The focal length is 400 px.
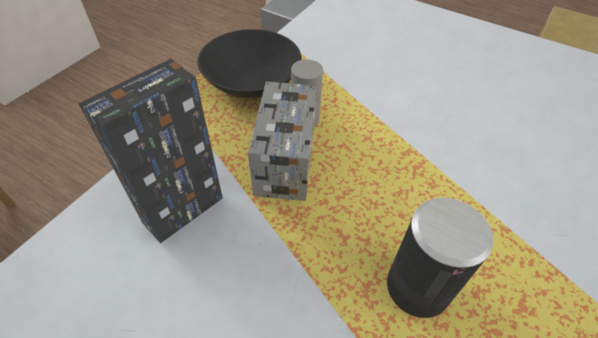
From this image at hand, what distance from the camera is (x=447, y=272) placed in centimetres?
32.2

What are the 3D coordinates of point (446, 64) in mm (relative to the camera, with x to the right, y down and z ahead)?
(248, -176, 676)

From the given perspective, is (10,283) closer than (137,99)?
No

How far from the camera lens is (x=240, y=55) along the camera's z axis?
25.94 inches

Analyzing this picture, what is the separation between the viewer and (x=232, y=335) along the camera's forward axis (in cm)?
39.1

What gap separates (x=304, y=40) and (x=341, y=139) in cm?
24.6

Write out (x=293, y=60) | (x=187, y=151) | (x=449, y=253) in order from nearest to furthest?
(x=449, y=253) → (x=187, y=151) → (x=293, y=60)

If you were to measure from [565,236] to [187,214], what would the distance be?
1.437 ft

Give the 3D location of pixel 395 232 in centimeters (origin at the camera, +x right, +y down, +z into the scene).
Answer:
(11.1, 7.4, 46.7)

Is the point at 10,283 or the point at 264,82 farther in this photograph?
the point at 264,82

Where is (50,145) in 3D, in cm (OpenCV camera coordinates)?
(-103.8, -9.9, 168.3)

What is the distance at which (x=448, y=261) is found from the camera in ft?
1.028

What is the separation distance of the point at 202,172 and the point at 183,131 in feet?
0.222

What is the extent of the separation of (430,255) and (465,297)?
0.139 meters

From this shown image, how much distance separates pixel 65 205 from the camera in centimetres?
149.2

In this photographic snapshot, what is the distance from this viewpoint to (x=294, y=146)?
0.442 m

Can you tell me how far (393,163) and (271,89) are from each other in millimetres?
186

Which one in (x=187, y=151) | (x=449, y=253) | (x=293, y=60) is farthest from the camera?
(x=293, y=60)

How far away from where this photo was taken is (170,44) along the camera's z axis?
2158 millimetres

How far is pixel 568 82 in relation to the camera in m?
0.651

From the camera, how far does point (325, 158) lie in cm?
53.8

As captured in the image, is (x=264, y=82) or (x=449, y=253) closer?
(x=449, y=253)

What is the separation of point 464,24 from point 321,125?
0.392m
